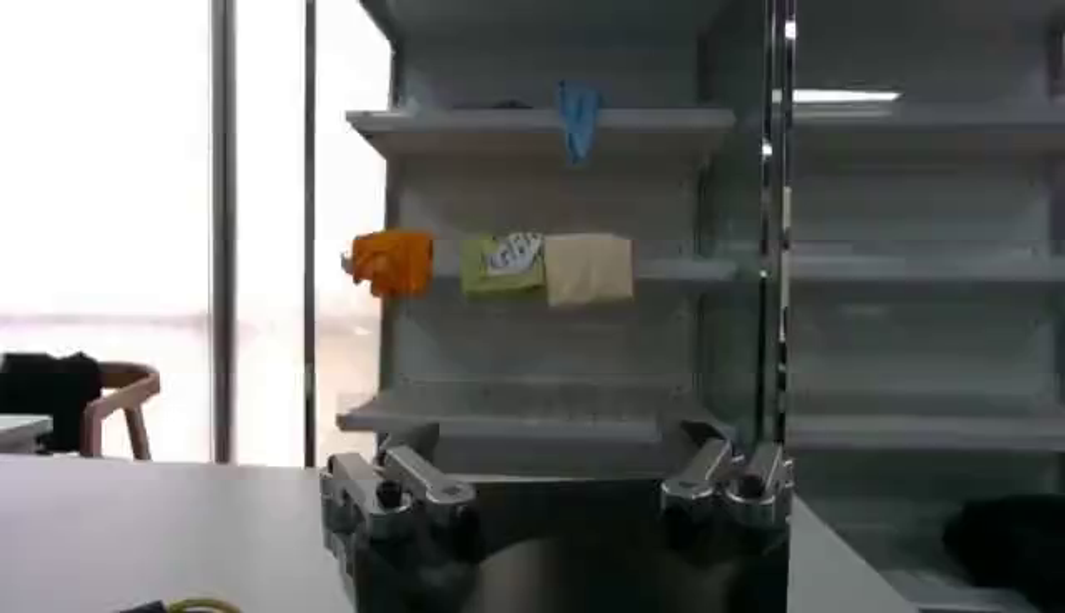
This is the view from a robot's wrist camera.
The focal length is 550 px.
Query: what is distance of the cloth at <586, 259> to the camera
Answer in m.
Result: 1.22
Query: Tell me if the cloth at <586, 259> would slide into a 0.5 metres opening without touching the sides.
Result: yep
